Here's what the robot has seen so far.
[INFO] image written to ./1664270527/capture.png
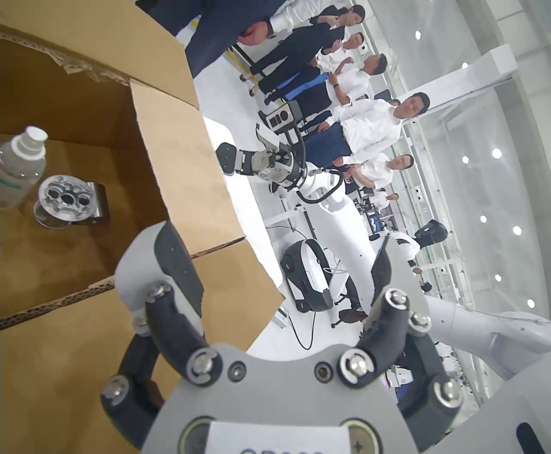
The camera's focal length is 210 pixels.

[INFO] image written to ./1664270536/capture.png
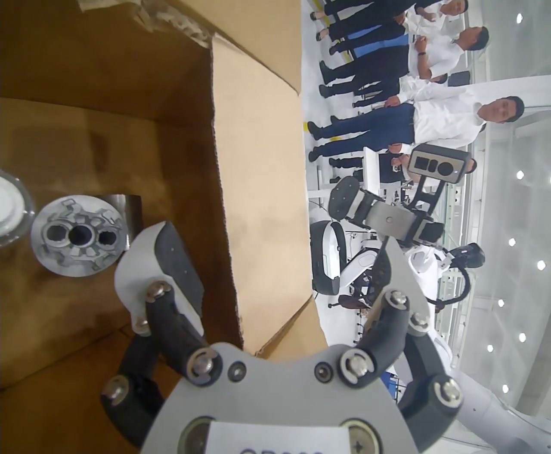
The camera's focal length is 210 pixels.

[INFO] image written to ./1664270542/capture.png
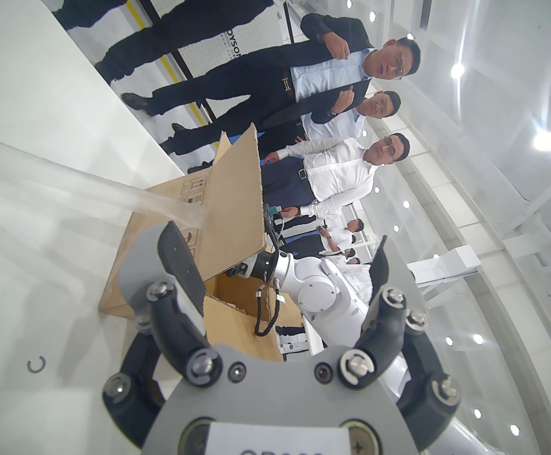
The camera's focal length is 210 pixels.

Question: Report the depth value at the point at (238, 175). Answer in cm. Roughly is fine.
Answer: About 29 cm

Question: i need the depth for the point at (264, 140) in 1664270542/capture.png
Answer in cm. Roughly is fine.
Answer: About 156 cm

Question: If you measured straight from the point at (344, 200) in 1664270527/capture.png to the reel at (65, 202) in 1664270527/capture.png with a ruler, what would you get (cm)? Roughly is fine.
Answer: About 46 cm

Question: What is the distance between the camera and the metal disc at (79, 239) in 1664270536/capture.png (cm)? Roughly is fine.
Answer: About 14 cm

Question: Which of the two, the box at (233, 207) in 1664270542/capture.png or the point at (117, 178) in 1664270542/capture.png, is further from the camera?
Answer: The point at (117, 178) in 1664270542/capture.png

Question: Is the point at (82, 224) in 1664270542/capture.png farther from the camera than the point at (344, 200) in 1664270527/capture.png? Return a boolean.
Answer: False

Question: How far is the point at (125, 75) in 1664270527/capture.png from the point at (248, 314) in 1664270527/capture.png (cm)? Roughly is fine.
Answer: About 32 cm

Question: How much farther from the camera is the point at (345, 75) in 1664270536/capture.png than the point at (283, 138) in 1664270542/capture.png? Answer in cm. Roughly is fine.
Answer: 81 cm

